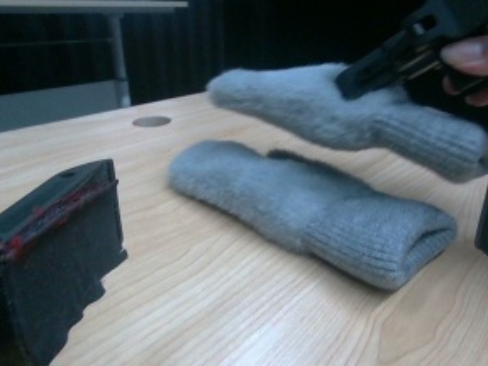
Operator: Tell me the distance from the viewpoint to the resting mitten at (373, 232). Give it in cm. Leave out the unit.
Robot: 20.1
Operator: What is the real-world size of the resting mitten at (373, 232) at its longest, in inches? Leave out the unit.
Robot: 7.9
